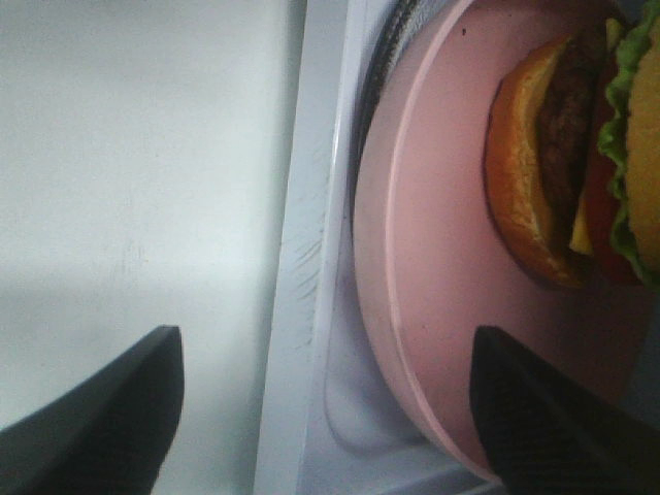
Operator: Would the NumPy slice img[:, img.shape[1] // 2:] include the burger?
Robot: Yes
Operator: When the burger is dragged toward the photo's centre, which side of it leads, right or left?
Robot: Left
